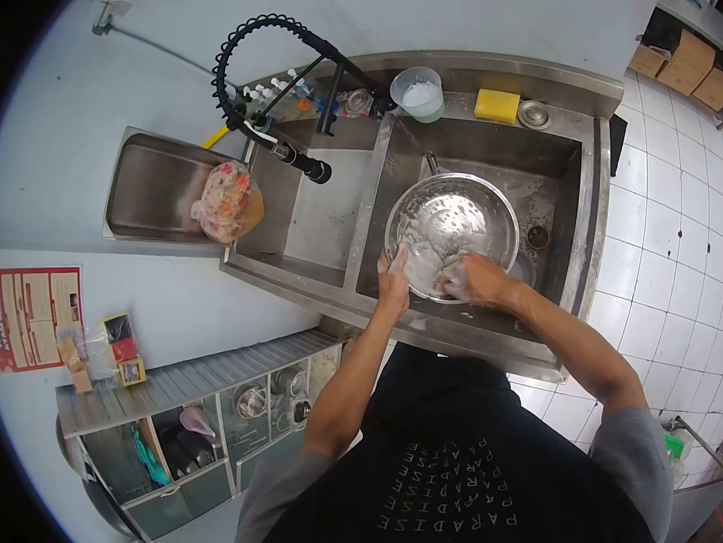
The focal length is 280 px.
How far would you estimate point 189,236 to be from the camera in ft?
3.118

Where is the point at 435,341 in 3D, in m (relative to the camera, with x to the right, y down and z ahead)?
(0.174, 0.168, 0.634)

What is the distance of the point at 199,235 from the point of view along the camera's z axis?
96.7 centimetres

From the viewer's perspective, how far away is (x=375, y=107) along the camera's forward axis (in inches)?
24.07

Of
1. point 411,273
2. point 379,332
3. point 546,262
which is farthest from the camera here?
point 546,262

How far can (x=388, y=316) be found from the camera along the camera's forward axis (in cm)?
47.2

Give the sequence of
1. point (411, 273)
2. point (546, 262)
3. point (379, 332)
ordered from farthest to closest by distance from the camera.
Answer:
point (546, 262) → point (411, 273) → point (379, 332)

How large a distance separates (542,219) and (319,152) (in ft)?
3.171

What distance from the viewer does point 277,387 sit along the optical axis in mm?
1404

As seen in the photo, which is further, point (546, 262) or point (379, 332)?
point (546, 262)

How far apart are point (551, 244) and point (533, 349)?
39.5cm

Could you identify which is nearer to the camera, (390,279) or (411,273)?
(390,279)

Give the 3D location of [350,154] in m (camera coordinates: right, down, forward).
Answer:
(-0.057, -0.487, 1.089)

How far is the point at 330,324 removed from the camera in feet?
6.706

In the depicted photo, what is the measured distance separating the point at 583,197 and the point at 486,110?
31.6 cm

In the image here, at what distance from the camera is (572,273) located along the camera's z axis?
48.6 centimetres

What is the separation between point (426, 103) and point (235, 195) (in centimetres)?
69.6

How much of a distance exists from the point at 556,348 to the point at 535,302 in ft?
0.263

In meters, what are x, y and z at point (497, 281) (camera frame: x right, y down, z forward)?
(0.218, 0.017, 0.407)

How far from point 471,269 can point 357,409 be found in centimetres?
30.3

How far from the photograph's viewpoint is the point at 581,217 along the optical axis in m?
0.472

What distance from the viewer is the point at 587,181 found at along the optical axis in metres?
0.459
